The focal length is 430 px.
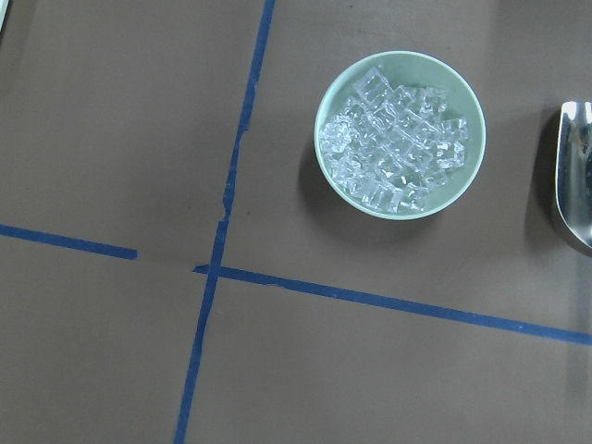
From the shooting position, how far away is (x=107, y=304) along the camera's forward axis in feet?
1.280

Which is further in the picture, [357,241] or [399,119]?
[357,241]

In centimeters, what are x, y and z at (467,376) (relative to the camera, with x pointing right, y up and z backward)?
(15.4, -14.1, -38.6)

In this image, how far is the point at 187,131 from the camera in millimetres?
397

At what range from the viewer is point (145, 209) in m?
0.394

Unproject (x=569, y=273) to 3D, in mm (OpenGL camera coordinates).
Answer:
(249, -48, -390)

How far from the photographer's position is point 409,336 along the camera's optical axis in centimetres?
38.8

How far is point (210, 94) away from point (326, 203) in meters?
0.148

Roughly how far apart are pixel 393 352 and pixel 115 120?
33.4cm

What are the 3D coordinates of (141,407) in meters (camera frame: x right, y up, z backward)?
(-0.140, -0.169, -0.386)

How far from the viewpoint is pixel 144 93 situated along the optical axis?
0.399 m

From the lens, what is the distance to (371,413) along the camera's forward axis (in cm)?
38.5

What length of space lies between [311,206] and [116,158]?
0.611ft

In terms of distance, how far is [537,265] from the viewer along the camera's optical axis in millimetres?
390

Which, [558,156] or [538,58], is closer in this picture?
[558,156]

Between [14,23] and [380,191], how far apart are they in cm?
37.7

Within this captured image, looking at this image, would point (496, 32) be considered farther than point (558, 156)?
Yes

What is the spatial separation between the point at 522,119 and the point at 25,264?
478 millimetres

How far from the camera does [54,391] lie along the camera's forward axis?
1.268 feet

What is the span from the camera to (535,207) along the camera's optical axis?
1.290ft

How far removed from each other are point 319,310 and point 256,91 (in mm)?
211
